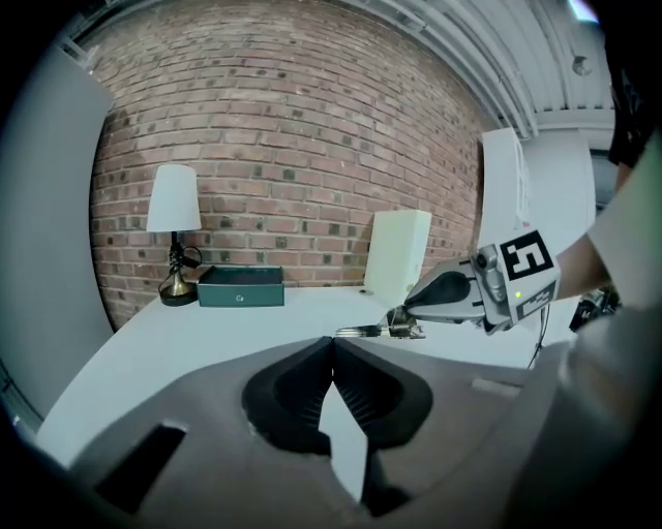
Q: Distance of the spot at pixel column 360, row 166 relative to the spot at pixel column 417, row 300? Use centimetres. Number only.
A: 55.8
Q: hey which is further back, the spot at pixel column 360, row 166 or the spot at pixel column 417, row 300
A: spot at pixel column 360, row 166
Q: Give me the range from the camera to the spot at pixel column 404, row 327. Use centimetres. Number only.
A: 19.5
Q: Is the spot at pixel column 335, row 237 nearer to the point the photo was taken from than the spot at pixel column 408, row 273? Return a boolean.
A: False
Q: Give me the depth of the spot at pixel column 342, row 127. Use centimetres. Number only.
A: 49.1
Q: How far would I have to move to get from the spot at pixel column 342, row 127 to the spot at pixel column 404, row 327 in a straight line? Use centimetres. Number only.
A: 68.1
